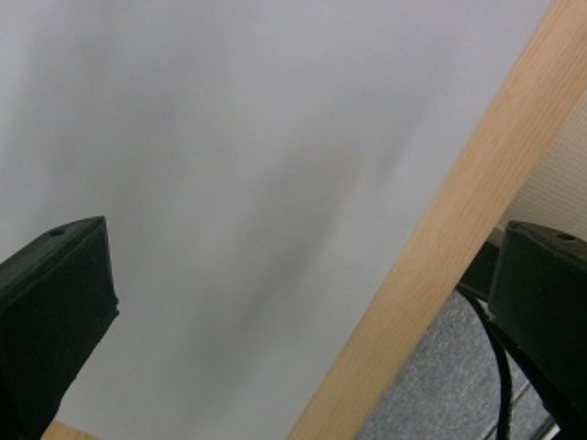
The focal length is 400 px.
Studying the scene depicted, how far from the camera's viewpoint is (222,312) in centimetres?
17.4

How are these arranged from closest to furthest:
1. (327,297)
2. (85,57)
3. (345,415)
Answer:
(85,57)
(327,297)
(345,415)

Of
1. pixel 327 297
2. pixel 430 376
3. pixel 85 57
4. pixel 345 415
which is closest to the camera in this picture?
pixel 85 57

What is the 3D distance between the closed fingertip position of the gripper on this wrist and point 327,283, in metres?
0.064

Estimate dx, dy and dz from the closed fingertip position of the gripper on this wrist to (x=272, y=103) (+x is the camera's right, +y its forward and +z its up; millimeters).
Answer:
(-9, 36, 51)

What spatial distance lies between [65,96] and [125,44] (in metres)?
0.031

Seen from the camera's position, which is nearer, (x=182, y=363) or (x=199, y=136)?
(x=199, y=136)

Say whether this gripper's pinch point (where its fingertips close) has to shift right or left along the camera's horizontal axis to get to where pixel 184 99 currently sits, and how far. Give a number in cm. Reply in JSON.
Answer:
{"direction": "left", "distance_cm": 4.2}

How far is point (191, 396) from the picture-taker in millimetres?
189

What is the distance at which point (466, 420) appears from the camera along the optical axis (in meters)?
0.862

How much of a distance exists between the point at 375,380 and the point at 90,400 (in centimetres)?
13.8

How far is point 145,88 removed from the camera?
0.146 m

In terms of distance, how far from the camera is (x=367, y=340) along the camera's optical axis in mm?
186

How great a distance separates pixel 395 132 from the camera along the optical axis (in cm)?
15.7

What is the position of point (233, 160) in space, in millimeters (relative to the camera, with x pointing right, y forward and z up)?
(-24, 155, 23)

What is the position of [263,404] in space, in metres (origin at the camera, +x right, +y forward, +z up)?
(-0.015, 0.192, -0.090)

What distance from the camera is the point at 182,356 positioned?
0.182 m

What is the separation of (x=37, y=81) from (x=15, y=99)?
0.012m

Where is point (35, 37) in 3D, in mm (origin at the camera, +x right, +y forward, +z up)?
(-95, 139, 67)

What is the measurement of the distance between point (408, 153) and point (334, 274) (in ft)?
0.190

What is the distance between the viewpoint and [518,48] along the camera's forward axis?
151 mm

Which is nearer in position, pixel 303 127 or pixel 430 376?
pixel 303 127

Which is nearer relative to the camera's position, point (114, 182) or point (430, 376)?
point (114, 182)

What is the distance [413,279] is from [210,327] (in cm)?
9.3

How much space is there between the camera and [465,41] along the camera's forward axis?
0.486ft

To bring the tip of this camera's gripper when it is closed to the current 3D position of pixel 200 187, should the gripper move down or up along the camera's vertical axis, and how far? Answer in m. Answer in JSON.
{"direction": "up", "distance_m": 0.020}

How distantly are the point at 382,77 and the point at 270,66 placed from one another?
0.136ft
